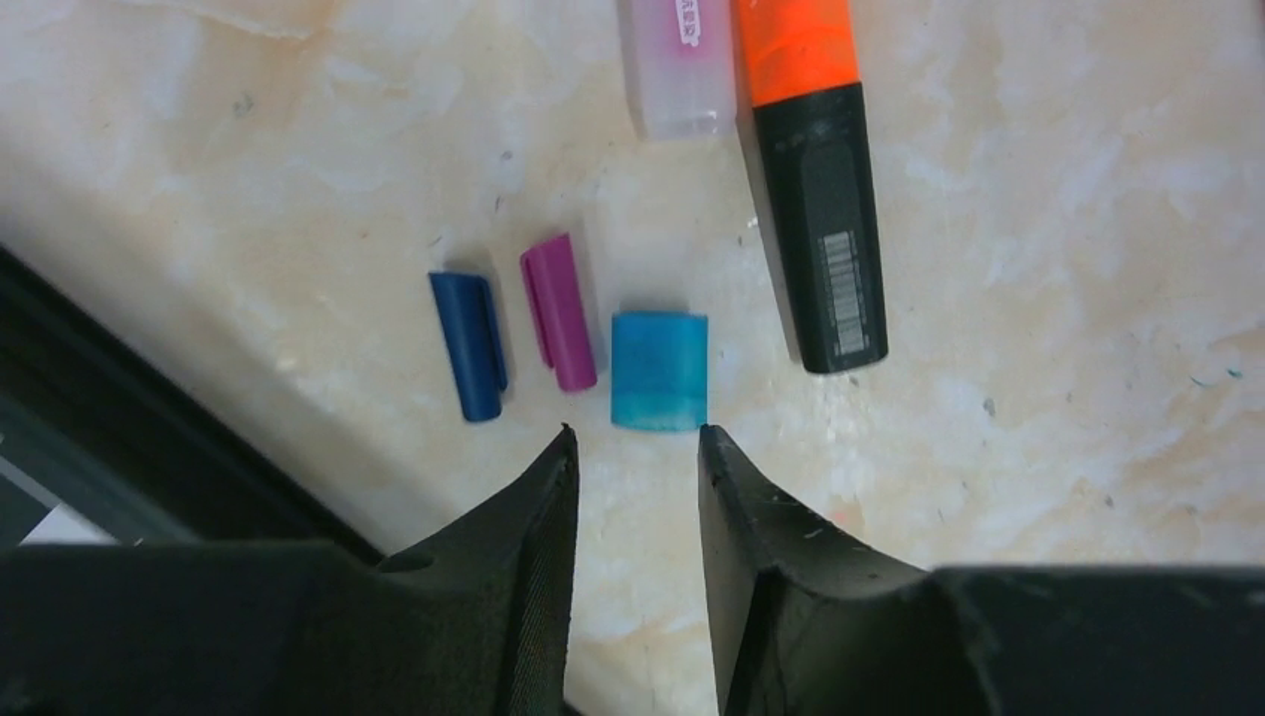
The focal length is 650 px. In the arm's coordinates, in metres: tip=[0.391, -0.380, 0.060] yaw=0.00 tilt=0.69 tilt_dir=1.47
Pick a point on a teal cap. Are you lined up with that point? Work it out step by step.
Teal cap: pixel (658, 369)
Where the gripper would land, going straight down: (634, 410)
Error right in the image: about 0.006 m
Error up in the image: about 0.012 m
Image right, in the arm's axes = (cos(yaw), sin(yaw)) = (cos(0.00), sin(0.00)) = (1.000, 0.000)
Image up, in the arm's axes = (-sin(yaw), cos(yaw)) = (0.000, 1.000)
Move = error right * image right + error up * image up = 0.006 * (1.000, 0.000) + 0.012 * (0.000, 1.000) = (0.006, 0.012) m
New position = tip + move = (0.391, -0.380) + (0.006, 0.012) = (0.397, -0.368) m
Distance to move = sqrt(0.006^2 + 0.012^2) = 0.013 m
Lined up (within 0.02 m)? 0.013 < 0.02, so yes
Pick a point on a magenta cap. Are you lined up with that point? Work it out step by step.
Magenta cap: pixel (557, 311)
Where the gripper would land, going straight down: (634, 410)
Error right in the image: about -0.021 m
Error up in the image: about 0.027 m
Image right, in the arm's axes = (cos(yaw), sin(yaw)) = (cos(0.00), sin(0.00)) = (1.000, 0.000)
Image up, in the arm's axes = (-sin(yaw), cos(yaw)) = (0.000, 1.000)
Move = error right * image right + error up * image up = -0.021 * (1.000, 0.000) + 0.027 * (0.000, 1.000) = (-0.021, 0.027) m
New position = tip + move = (0.391, -0.380) + (-0.021, 0.027) = (0.370, -0.353) m
Distance to move = sqrt((-0.021)^2 + 0.027^2) = 0.034 m
Lined up (within 0.02 m)? 0.034 >= 0.02, so no
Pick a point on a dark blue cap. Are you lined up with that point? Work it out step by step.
Dark blue cap: pixel (469, 345)
Where the gripper would land, going straight down: (634, 410)
Error right in the image: about -0.044 m
Error up in the image: about 0.018 m
Image right, in the arm's axes = (cos(yaw), sin(yaw)) = (cos(0.00), sin(0.00)) = (1.000, 0.000)
Image up, in the arm's axes = (-sin(yaw), cos(yaw)) = (0.000, 1.000)
Move = error right * image right + error up * image up = -0.044 * (1.000, 0.000) + 0.018 * (0.000, 1.000) = (-0.044, 0.018) m
New position = tip + move = (0.391, -0.380) + (-0.044, 0.018) = (0.347, -0.362) m
Distance to move = sqrt((-0.044)^2 + 0.018^2) = 0.048 m
Lined up (within 0.02 m)? 0.048 >= 0.02, so no
